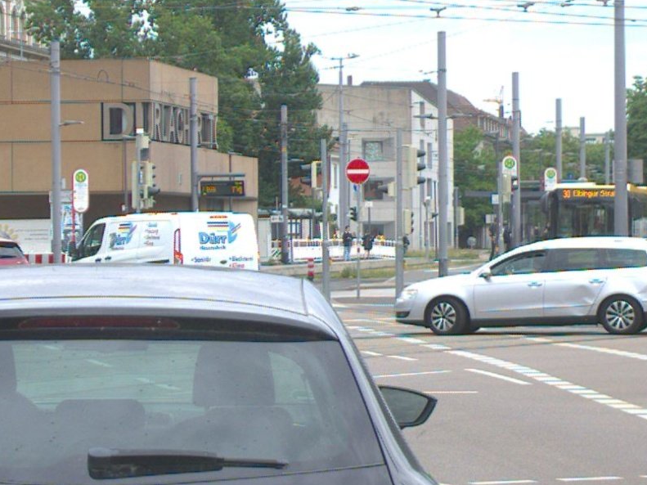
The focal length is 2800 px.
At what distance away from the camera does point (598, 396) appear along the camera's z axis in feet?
88.2

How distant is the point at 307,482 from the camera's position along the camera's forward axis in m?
5.82

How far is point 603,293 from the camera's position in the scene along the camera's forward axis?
4341cm

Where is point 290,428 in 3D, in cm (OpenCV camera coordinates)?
(-7, 38, 583)

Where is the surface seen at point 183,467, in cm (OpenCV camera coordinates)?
(-29, 46, 575)

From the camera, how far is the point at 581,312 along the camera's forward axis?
143 ft

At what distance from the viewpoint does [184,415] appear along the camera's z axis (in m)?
5.65

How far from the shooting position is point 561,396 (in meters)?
27.0

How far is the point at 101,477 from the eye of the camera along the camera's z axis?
5.70m

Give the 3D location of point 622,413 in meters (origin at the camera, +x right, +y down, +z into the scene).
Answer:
(2.62, 1.49, 24.70)

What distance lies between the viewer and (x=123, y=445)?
5.69 metres

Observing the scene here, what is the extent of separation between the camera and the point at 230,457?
5.74 m
